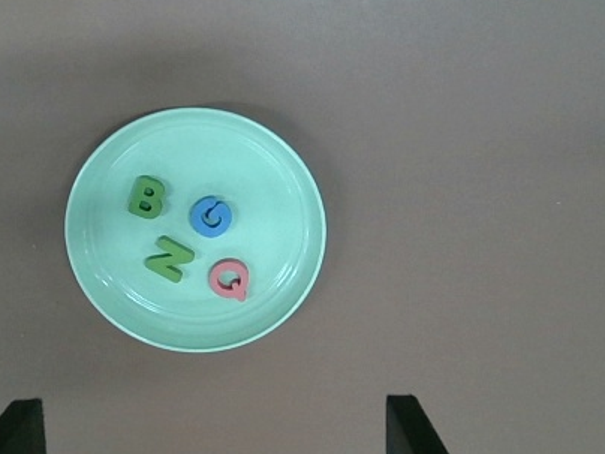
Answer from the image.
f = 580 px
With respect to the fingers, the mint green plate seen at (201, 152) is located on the left.
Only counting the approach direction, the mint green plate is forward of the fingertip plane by 28.9 cm.
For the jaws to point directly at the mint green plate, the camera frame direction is up.
